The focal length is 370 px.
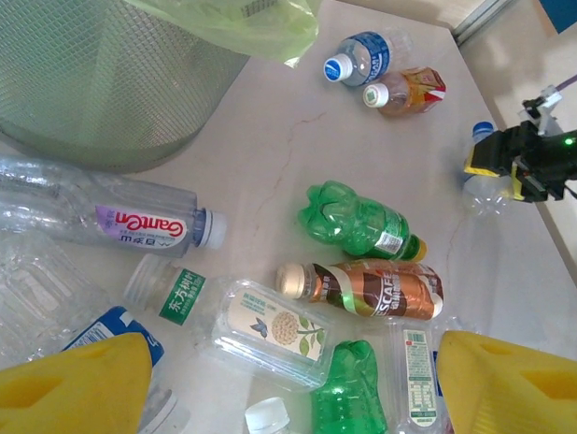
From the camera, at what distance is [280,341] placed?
0.267 m

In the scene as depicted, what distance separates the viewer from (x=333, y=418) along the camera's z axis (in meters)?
0.283

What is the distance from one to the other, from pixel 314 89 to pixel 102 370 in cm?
45.8

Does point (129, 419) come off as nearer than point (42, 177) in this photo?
Yes

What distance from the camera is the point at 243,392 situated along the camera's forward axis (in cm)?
30.0

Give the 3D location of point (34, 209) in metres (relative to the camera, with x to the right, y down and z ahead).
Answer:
(-0.166, -0.005, 0.237)

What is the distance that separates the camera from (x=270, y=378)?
0.295 metres

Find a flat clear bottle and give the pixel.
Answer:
(269,332)

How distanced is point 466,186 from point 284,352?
403 millimetres

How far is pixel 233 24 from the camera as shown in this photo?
17.2 centimetres

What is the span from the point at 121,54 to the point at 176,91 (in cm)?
5.1

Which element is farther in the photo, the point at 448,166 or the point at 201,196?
the point at 448,166

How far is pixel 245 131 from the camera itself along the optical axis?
40.0 centimetres

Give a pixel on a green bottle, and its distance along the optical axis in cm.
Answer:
(361,220), 35.5 cm

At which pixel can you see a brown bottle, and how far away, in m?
(371, 288), 0.338 m

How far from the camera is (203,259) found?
325 mm

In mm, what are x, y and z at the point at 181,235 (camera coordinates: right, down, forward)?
(-80, 14, 275)

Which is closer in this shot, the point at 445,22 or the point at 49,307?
the point at 49,307

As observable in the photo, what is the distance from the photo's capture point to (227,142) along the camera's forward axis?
0.383m
